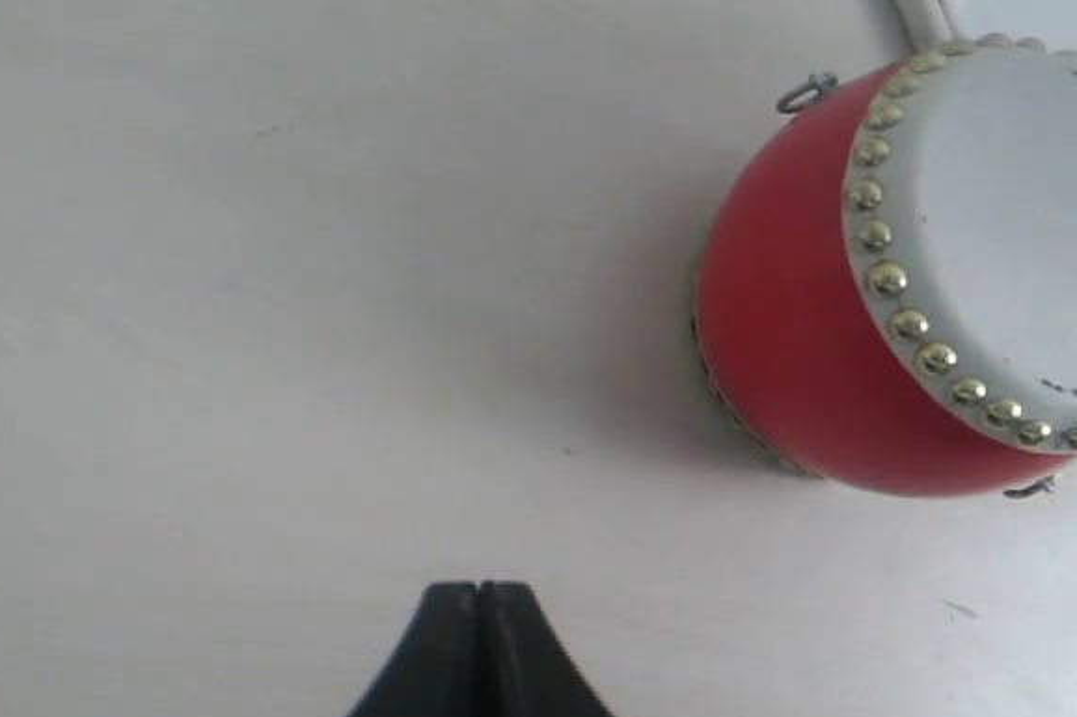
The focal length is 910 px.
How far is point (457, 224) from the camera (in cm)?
32.3
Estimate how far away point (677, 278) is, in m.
0.342
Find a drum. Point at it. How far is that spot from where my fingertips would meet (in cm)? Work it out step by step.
Where the fingertips would meet: at (489, 649), depth ≈ 12.0 cm
Drum: at (884, 321), depth ≈ 24.4 cm
Forward = object depth - fingertip depth = 24.4 - 12.0 = 12.4 cm
Right of the fingertips ≈ 10.6 cm
Down from the fingertips ≈ -5.4 cm
Straight-line distance = √(forward² + right² + down²) = √(12.4² + 10.6² + (-5.4)²) = 17.2 cm
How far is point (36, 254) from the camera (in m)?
0.283
